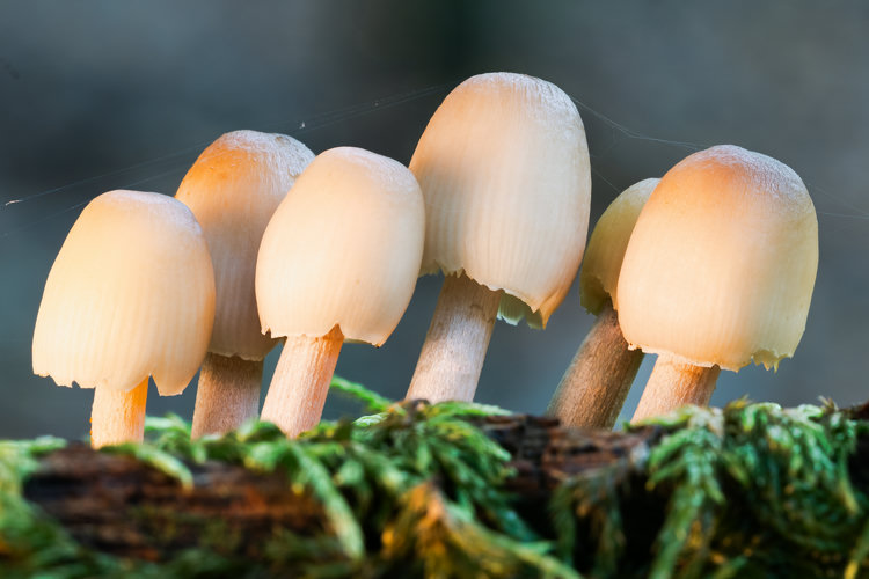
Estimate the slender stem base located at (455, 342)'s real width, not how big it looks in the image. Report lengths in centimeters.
0.5
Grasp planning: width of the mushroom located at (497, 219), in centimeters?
1.4
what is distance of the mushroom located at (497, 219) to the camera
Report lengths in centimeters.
10.4
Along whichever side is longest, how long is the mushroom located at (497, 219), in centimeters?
2.9
